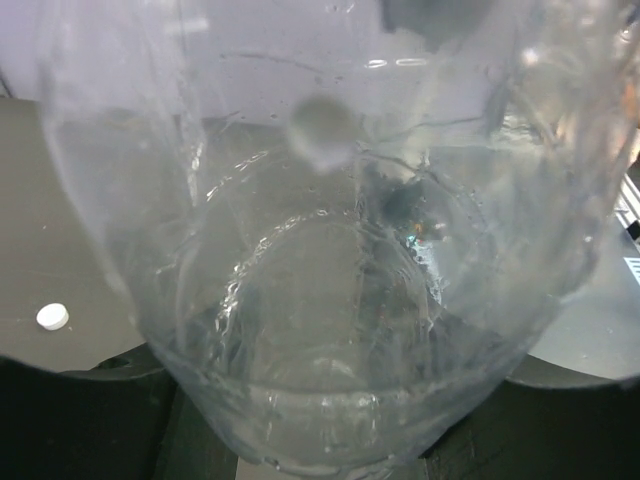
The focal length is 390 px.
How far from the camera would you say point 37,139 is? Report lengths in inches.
The camera is 27.8 in from point 37,139.
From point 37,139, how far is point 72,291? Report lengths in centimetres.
Approximately 36.4 cm.
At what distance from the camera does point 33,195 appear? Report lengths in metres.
That's 0.618 m.
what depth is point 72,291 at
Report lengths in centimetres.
The camera is 52.1 cm from point 72,291.
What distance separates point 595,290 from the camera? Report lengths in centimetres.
Looks like 61.7 cm.
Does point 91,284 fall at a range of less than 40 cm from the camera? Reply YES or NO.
NO
